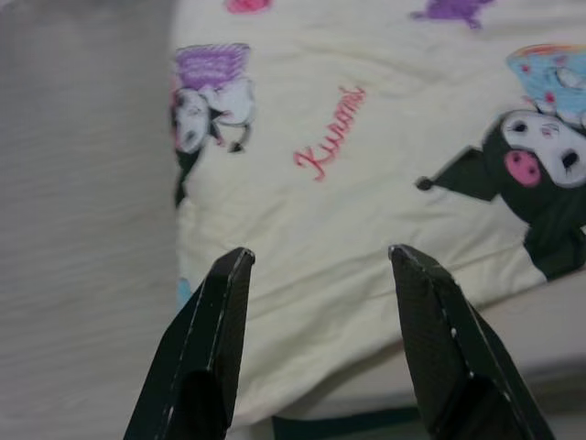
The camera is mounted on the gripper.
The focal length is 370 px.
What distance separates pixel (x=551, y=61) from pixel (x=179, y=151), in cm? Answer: They're about 47.4 centimetres apart.
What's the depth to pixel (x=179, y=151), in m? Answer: Approximately 0.505 metres.
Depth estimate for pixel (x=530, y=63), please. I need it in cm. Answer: Depth: 44.4 centimetres.
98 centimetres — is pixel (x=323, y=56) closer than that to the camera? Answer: yes
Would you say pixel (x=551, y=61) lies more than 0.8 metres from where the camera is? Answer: no
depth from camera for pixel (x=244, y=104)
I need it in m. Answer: The camera is 0.469 metres from pixel (x=244, y=104).
